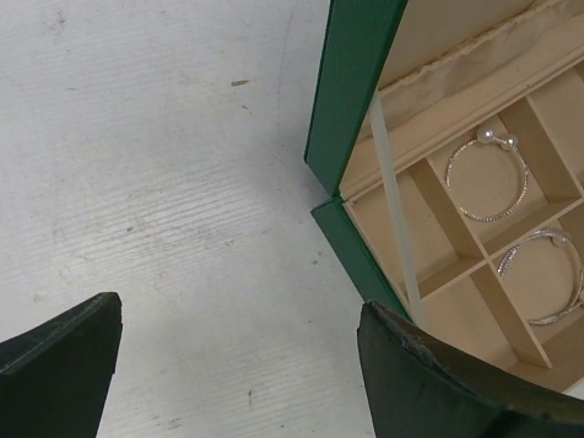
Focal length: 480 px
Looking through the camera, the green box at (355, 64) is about 0.173 m away.
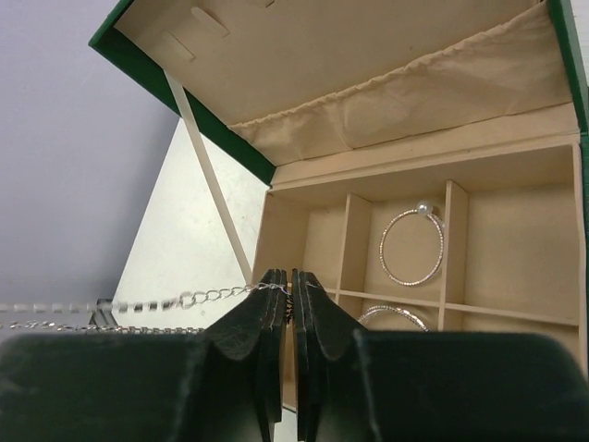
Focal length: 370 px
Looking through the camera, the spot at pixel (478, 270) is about 0.237 m away.
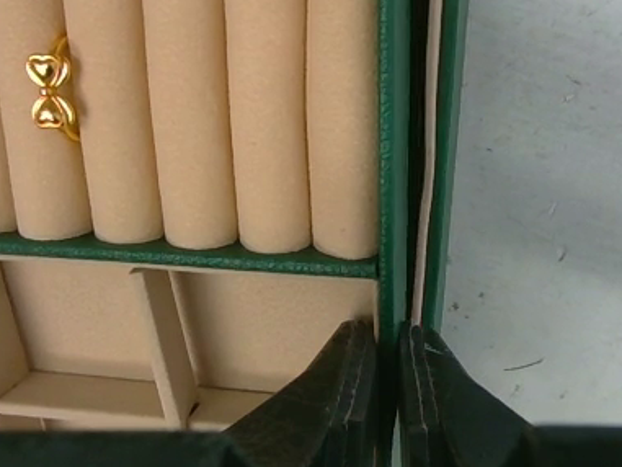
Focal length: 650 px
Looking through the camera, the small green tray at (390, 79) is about 0.111 m away.
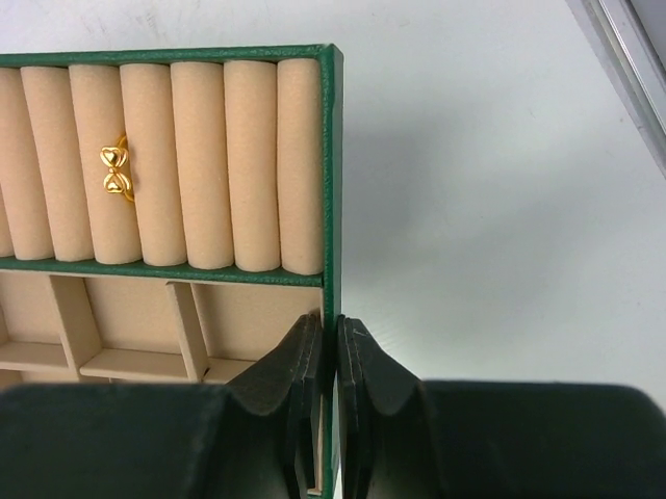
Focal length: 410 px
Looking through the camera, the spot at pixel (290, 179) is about 0.116 m away.
